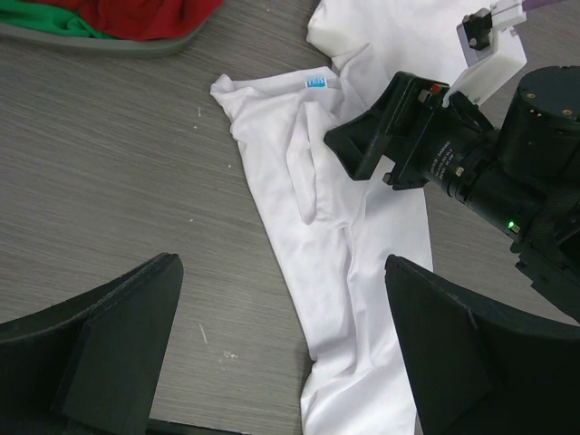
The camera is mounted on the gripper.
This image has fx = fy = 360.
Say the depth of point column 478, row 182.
27.0 cm.

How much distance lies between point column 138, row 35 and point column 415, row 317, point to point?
33.5 cm.

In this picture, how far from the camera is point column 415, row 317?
11.6 cm.

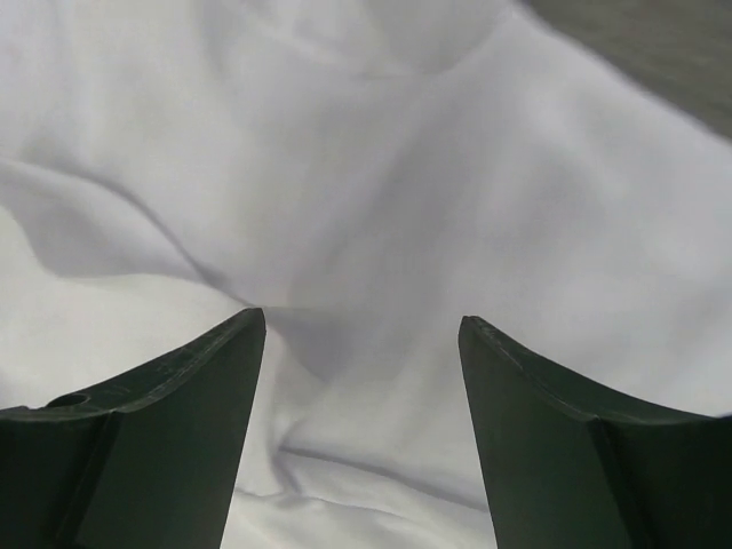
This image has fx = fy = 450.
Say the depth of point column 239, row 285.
17.1 cm.

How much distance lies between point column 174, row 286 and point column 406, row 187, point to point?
9.7 cm.

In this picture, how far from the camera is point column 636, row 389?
17.1 cm.

